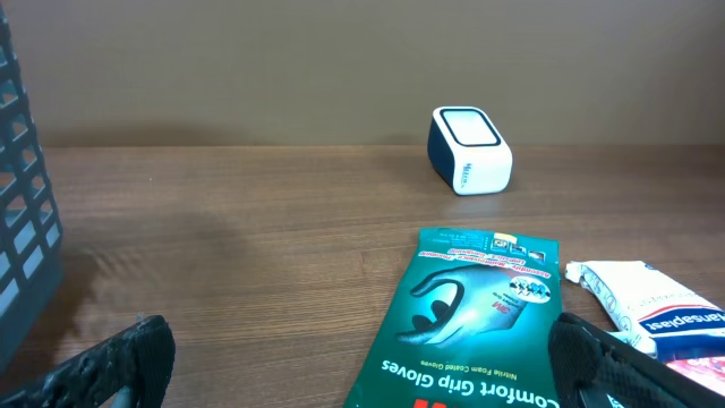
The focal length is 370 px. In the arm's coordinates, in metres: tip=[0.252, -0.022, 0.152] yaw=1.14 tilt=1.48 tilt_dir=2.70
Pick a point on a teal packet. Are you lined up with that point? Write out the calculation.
Teal packet: at (459, 355)
Spot straight below the gripper: below the image
Gap right in the image: about 0.081 m
Gap up in the image: about 0.104 m
Image right, in the arm's axes = (cos(yaw), sin(yaw)) = (cos(1.14), sin(1.14)) = (0.418, 0.909)
Image up, in the arm's axes = (-sin(yaw), cos(yaw)) = (-0.909, 0.418)
Move = gap right * image right + gap up * image up = 0.081 * (0.418, 0.909) + 0.104 * (-0.909, 0.418) = (-0.061, 0.117) m
New position = tip + move = (0.252, -0.022) + (-0.061, 0.117) = (0.191, 0.095) m
Distance to move = sqrt((-0.061)^2 + 0.117^2) = 0.132 m
Lined up (within 0.02 m)? 0.132 >= 0.02, so no
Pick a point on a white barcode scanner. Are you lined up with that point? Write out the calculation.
White barcode scanner: at (469, 152)
Spot straight below the gripper: below the image
Gap right in the image: about 0.147 m
Gap up in the image: about 0.386 m
Image right, in the arm's axes = (cos(yaw), sin(yaw)) = (cos(1.14), sin(1.14)) = (0.418, 0.909)
Image up, in the arm's axes = (-sin(yaw), cos(yaw)) = (-0.909, 0.418)
Move = gap right * image right + gap up * image up = 0.147 * (0.418, 0.909) + 0.386 * (-0.909, 0.418) = (-0.289, 0.295) m
New position = tip + move = (0.252, -0.022) + (-0.289, 0.295) = (-0.037, 0.273) m
Distance to move = sqrt((-0.289)^2 + 0.295^2) = 0.413 m
Lined up (within 0.02 m)? 0.413 >= 0.02, so no
